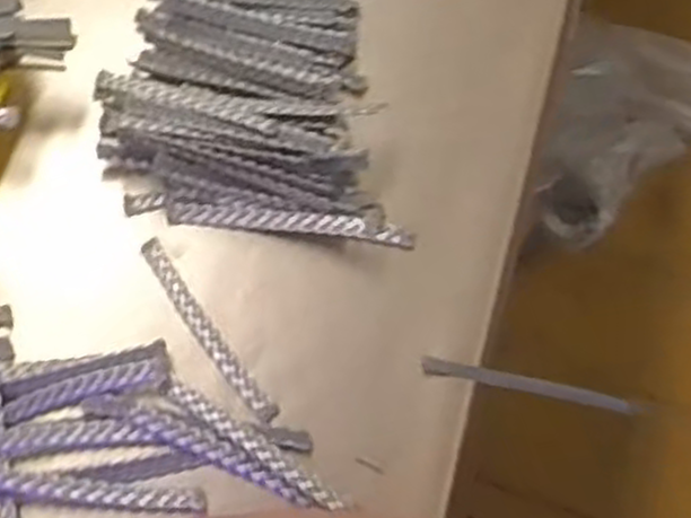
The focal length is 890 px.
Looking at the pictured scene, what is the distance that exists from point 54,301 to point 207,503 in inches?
6.23

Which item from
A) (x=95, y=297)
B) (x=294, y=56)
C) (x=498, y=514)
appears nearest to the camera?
(x=95, y=297)

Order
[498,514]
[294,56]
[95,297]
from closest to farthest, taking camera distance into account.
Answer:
1. [95,297]
2. [294,56]
3. [498,514]

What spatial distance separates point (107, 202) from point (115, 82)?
0.267 ft

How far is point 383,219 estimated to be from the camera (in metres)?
0.60

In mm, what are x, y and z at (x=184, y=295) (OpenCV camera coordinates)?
(-103, 23, 561)

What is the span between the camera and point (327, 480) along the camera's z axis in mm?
527

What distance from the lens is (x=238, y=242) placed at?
582 millimetres

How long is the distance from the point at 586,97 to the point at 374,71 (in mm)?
833

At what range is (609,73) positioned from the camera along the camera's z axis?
1.42 meters

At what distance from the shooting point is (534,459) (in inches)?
49.17

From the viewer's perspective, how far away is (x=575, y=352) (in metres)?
1.40

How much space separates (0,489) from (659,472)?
1.11m

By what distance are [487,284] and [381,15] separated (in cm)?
21.9

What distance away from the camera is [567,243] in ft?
4.56

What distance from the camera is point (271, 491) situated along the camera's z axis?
0.52 meters

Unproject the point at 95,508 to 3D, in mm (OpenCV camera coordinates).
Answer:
(-142, 143, 493)

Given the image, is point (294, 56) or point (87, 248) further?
point (294, 56)

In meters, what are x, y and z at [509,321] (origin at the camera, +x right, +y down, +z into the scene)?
(0.219, 0.087, 1.369)

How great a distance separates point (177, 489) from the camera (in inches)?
20.09

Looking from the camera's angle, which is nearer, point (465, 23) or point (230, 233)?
point (230, 233)

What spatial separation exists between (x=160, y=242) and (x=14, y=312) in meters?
0.11
